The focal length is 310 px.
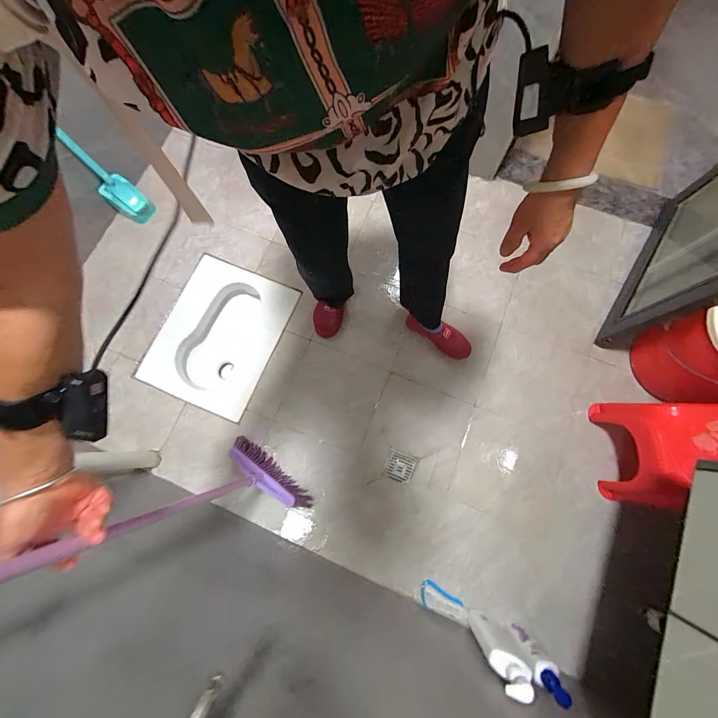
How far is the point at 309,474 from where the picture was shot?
39.52 inches

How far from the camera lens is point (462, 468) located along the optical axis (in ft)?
3.38

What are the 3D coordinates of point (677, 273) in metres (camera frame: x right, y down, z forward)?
(0.945, -0.253, 0.928)

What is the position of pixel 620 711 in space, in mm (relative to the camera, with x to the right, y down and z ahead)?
(639, 861, 764)

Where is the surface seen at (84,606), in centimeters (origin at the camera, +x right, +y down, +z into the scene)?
(-52.7, 47.4, 60.0)

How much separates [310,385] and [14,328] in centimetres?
82.5

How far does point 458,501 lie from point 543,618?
0.37 m

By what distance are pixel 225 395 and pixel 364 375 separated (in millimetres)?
614

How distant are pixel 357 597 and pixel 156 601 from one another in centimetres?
53.7

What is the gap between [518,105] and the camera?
0.34 meters

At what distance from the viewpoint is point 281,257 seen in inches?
46.92

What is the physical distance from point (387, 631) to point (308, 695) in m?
0.24

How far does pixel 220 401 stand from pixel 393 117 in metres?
1.20

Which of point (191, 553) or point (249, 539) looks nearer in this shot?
point (191, 553)

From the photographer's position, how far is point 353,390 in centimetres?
107.6

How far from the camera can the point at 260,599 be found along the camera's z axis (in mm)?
860

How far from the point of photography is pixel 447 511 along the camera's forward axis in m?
1.00

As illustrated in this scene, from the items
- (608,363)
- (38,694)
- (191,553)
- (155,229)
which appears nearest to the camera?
(38,694)

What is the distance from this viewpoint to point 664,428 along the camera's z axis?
0.86 meters

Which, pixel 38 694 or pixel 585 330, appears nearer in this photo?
pixel 38 694

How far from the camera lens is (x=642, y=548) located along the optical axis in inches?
35.43

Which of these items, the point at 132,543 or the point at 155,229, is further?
the point at 155,229

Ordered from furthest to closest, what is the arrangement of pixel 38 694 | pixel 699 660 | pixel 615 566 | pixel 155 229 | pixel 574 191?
pixel 155 229 > pixel 615 566 > pixel 699 660 > pixel 38 694 > pixel 574 191
